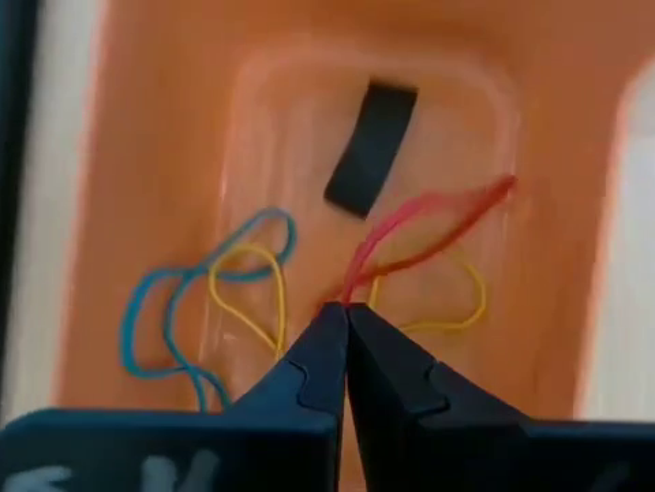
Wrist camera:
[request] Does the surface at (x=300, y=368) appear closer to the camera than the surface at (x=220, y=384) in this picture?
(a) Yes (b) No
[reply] a
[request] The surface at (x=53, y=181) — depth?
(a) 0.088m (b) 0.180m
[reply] b
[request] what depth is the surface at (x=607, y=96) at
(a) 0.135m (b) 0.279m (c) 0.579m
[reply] a
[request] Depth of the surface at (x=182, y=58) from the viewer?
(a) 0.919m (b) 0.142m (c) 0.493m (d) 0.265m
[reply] b
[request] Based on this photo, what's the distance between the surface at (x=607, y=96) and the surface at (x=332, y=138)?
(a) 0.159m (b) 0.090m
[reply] b
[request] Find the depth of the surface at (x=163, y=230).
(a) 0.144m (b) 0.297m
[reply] a
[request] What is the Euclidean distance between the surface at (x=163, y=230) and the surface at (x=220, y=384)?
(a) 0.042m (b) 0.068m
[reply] b
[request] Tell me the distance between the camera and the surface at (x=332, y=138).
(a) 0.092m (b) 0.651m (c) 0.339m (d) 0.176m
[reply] d
